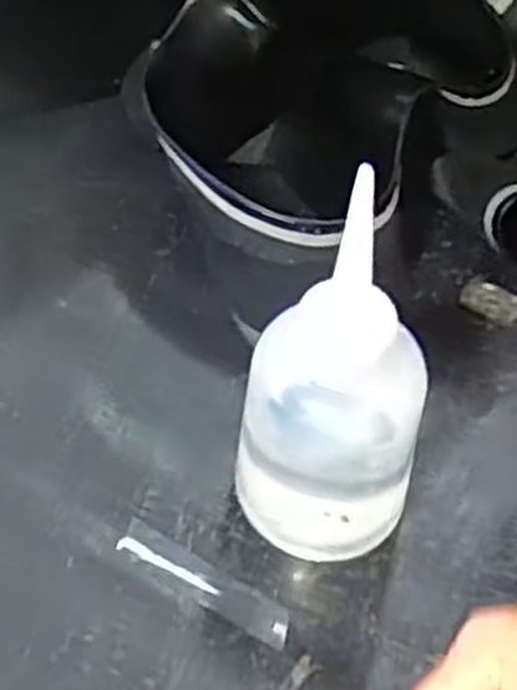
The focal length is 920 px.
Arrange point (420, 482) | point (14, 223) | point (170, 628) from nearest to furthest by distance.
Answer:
point (170, 628), point (420, 482), point (14, 223)

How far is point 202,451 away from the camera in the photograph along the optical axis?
1.273ft

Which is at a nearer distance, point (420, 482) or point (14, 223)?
point (420, 482)

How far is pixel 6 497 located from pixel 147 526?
0.059 meters

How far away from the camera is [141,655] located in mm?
343

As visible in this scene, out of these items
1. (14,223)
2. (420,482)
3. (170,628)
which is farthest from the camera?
(14,223)

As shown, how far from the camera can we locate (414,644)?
352 millimetres

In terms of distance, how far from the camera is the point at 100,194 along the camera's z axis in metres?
0.460

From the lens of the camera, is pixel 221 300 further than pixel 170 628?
Yes

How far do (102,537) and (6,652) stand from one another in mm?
54

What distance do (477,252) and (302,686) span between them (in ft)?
0.703

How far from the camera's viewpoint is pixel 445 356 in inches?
16.59

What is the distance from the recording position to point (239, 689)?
338 mm

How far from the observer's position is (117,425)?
0.395 m

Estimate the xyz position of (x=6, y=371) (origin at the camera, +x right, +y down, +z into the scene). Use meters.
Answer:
(-0.113, 0.012, 0.404)

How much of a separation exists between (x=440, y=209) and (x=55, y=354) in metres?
0.198

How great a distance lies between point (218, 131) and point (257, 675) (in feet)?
0.840

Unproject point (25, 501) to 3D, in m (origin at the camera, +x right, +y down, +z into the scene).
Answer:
(-0.095, 0.063, 0.373)

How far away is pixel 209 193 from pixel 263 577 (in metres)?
0.158

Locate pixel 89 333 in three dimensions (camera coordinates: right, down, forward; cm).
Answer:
(-7.8, -0.5, 42.0)

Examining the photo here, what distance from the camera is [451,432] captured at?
15.65 inches

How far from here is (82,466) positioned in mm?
384
